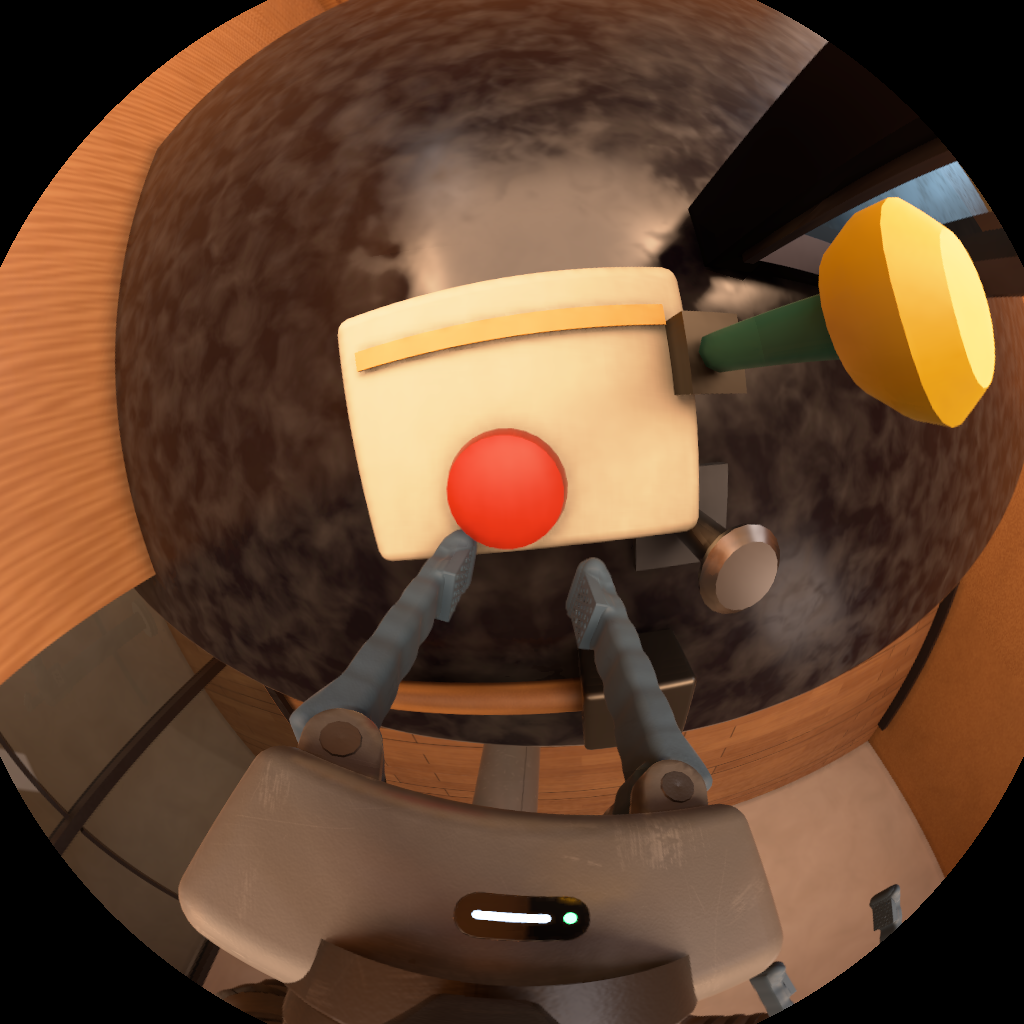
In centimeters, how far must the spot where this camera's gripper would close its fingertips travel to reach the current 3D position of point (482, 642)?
12.3

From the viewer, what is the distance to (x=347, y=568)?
258mm

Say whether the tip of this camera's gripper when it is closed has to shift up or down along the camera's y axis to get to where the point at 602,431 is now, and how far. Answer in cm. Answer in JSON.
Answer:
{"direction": "up", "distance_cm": 6.9}

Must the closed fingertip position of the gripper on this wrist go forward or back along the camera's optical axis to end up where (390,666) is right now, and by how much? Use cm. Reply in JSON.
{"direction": "back", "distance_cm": 9.0}

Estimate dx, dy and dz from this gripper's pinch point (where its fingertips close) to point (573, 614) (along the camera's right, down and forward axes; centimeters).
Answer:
(2.5, 1.9, -1.1)

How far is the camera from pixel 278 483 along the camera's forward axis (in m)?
0.241

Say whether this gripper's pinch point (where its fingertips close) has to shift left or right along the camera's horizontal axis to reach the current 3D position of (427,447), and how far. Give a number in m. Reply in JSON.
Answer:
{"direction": "left", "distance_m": 0.047}

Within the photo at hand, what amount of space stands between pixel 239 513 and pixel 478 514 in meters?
0.265

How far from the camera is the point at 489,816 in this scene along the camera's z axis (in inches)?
1.57

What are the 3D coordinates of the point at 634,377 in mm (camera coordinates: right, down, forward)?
(57, -62, 143)

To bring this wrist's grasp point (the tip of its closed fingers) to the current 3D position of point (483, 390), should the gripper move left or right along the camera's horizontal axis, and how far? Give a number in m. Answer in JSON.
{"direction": "left", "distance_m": 0.019}

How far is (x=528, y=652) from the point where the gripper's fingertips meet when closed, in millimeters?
124

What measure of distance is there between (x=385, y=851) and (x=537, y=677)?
26.5 centimetres

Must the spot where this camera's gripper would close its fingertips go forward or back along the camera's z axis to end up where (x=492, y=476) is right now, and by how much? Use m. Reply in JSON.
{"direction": "back", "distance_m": 0.025}

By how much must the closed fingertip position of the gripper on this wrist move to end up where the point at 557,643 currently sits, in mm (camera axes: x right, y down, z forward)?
(31, 74, 86)

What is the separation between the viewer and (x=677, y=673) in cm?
19.6

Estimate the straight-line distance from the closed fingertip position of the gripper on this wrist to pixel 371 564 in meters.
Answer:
0.142

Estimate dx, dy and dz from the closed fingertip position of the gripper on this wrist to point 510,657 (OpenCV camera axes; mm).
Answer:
(-7, 90, 95)

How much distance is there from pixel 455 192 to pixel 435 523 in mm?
231

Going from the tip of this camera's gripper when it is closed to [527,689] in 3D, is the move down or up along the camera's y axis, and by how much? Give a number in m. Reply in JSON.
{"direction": "down", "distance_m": 0.104}
